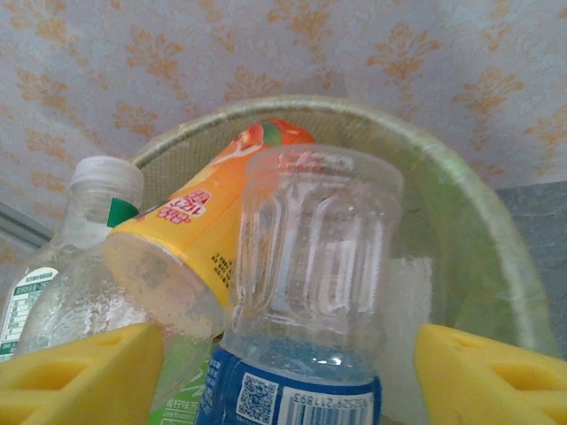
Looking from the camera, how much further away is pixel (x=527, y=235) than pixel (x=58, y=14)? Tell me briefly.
It's 0.105 m deeper.

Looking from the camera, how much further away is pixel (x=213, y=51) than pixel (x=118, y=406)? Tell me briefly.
It's 0.236 m deeper.

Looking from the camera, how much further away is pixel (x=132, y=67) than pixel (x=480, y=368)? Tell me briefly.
It's 0.260 m deeper.

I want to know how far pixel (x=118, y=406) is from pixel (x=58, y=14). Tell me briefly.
Somewhere around 0.338 m.

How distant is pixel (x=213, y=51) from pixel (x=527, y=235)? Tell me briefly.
Close to 0.391 m.

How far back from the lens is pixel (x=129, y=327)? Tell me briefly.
It's about 0.086 m away.

